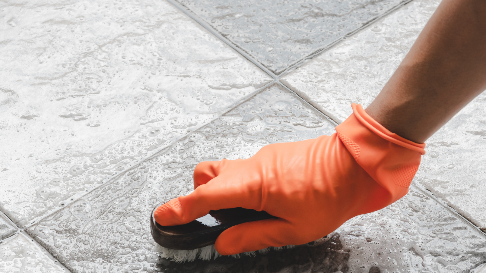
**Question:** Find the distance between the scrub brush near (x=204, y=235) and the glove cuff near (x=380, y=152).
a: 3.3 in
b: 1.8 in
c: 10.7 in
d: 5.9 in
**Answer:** d: 5.9 in

